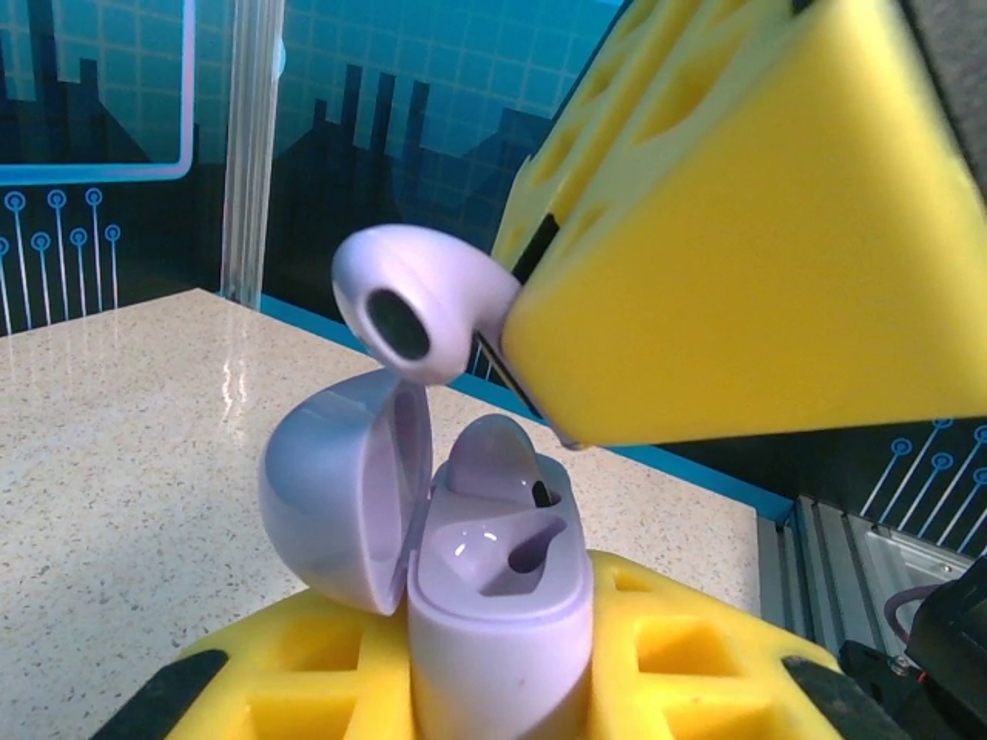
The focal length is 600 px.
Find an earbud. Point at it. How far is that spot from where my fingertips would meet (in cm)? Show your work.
Where the fingertips would meet: pixel (501, 589), depth ≈ 9.3 cm
Earbud: pixel (412, 285), depth ≈ 5.3 cm
Forward = object depth − fingertip depth = 5.3 − 9.3 = -4.0 cm
Right of the fingertips ≈ -0.8 cm
Down from the fingertips ≈ -4.2 cm
Total distance = √(forward² + right² + down²) = √((-4.0)² + (-0.8)² + (-4.2)²) = 5.9 cm
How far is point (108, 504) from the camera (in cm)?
40.1
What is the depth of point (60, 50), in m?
0.524
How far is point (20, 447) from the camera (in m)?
0.431
